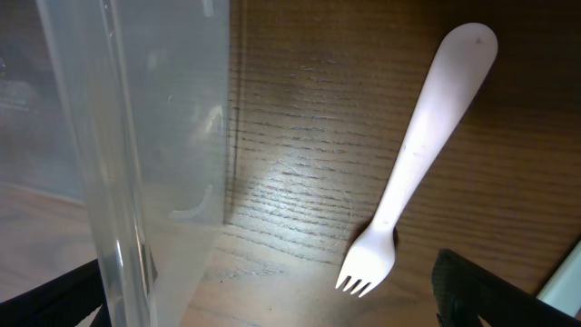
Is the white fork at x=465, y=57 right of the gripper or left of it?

right

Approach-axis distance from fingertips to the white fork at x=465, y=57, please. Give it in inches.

2.0

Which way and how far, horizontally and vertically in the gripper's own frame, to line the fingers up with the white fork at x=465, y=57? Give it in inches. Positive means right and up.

(2.8, 2.4)

